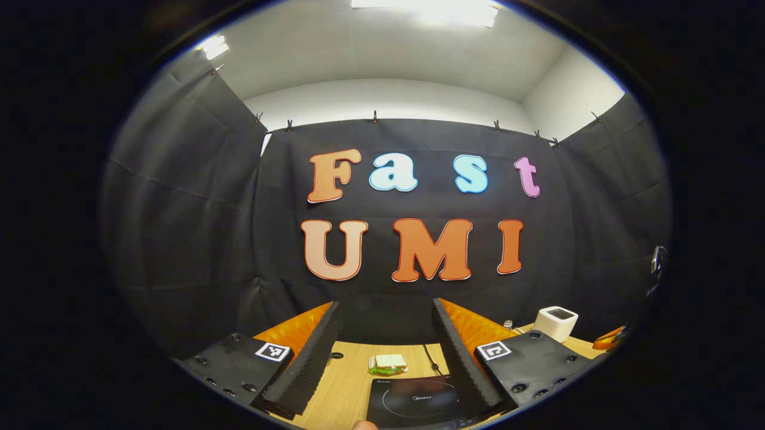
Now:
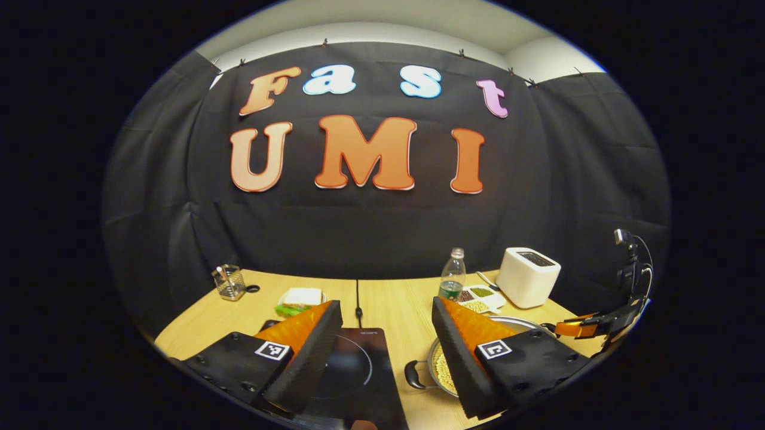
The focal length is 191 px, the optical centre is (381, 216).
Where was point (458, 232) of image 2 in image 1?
[502, 303]
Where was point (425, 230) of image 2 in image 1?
[478, 305]
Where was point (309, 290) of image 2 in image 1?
[392, 356]
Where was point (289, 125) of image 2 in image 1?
[365, 225]
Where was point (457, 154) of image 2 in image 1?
[502, 243]
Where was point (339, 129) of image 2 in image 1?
[411, 232]
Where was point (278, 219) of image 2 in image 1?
[355, 303]
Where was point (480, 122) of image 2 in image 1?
[518, 207]
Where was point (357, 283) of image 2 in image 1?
[425, 346]
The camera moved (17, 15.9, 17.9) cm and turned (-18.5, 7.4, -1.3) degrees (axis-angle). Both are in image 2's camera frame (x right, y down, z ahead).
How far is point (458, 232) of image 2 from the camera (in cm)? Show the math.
Match in image 1: (502, 303)
Lens distortion: too large to triangulate
Depth by eye ≈ 68.5 cm
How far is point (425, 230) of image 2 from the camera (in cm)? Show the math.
Match in image 1: (478, 305)
Lens distortion: too large to triangulate
Depth by eye ≈ 68.4 cm
